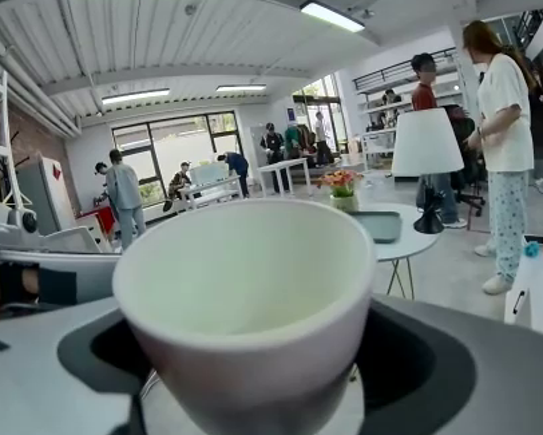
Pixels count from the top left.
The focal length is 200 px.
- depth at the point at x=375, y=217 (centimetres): 75
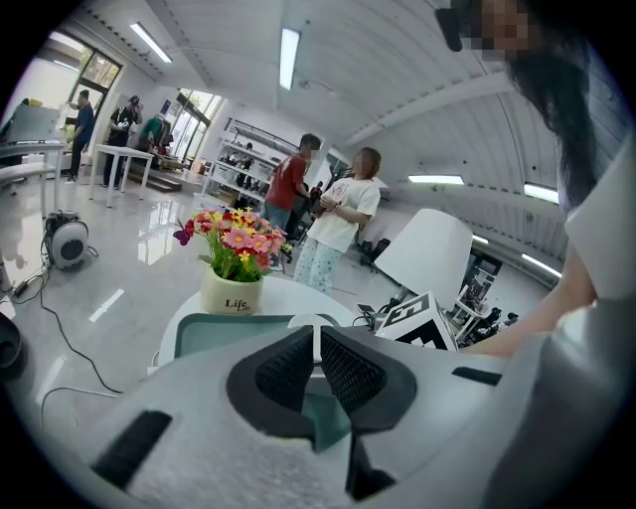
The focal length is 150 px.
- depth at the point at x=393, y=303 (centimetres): 35
